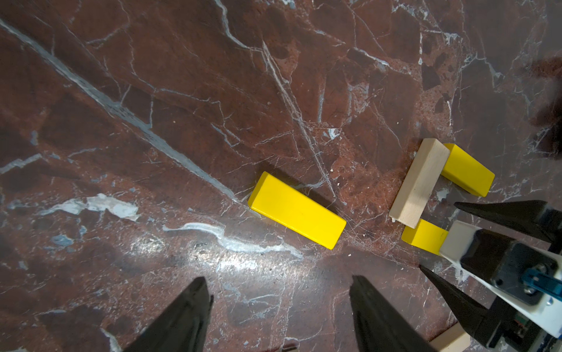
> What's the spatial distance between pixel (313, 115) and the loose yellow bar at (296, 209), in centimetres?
Roughly 8.0 cm.
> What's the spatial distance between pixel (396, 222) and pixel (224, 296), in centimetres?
Roughly 19.8 cm.
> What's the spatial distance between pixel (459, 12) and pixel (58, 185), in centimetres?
Roughly 38.4 cm.
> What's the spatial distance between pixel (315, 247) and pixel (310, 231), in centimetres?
Roughly 3.3 cm.
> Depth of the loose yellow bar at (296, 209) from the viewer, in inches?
Depth: 6.6 in.
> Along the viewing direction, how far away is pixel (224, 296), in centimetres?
Pixel (224, 296) sits about 17.7 cm away.
